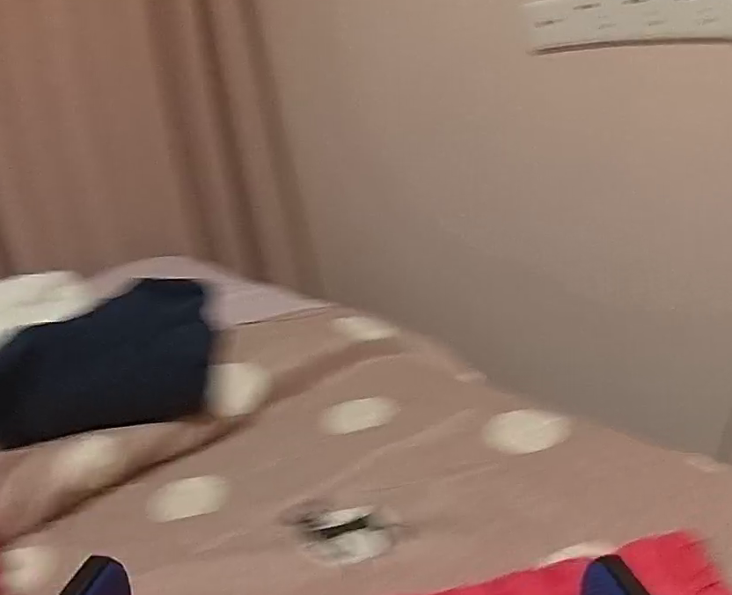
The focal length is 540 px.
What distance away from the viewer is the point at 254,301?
0.798 meters

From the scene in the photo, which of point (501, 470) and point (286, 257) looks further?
point (286, 257)

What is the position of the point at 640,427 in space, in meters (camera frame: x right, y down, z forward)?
(0.456, 0.197, 0.796)

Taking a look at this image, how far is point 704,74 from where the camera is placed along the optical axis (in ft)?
1.836

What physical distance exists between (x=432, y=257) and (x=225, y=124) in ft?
2.179

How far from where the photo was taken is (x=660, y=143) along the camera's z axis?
2.117 ft

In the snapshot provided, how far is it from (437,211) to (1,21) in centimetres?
111.1

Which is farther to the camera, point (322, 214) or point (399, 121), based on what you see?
point (322, 214)

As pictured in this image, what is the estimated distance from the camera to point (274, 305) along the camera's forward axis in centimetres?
76.5

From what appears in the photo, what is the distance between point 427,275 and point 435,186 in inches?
7.91

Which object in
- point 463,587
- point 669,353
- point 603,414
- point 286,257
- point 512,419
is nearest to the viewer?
point 463,587

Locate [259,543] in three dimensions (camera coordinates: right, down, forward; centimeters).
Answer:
(-8.1, 18.2, 37.1)

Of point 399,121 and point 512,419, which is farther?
point 399,121

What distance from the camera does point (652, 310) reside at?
28.77 inches

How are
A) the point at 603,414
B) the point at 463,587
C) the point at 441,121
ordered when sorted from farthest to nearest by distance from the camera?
the point at 441,121, the point at 603,414, the point at 463,587

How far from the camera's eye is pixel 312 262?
149.4 cm

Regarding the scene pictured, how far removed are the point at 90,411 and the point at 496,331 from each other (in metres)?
0.748

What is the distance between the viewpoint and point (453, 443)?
1.469 ft

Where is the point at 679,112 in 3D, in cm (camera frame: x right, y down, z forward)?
(40.8, -26.7, 60.6)

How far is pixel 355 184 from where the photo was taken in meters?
1.234

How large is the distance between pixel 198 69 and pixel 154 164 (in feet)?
0.892

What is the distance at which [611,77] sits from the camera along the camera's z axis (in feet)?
2.201

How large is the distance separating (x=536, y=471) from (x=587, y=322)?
51.2cm
